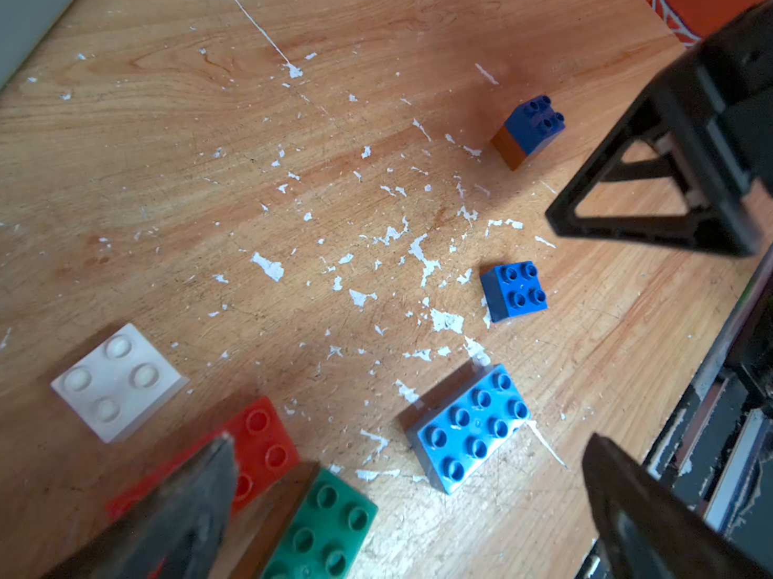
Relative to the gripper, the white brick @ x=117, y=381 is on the left.
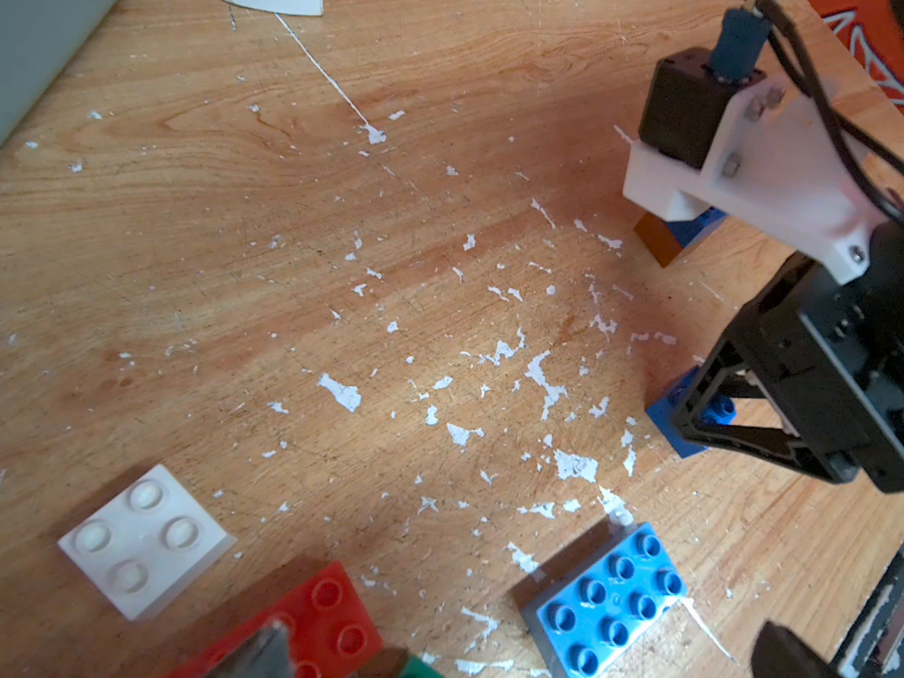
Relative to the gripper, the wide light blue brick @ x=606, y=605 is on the right.
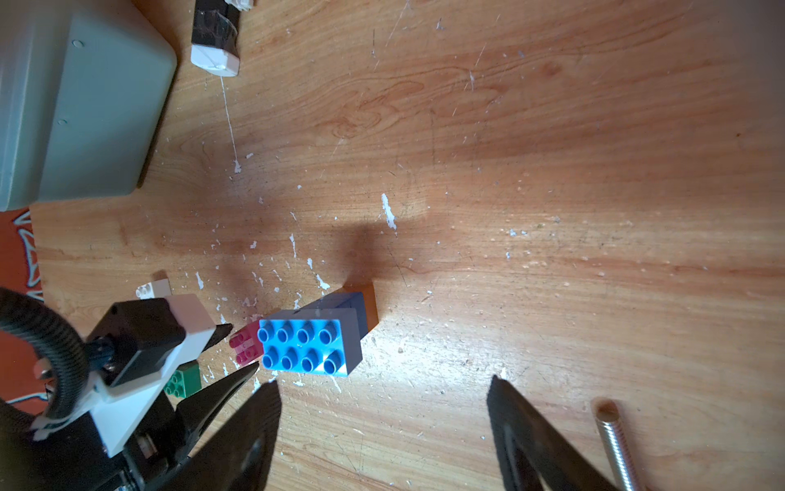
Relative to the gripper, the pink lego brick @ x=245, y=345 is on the left.
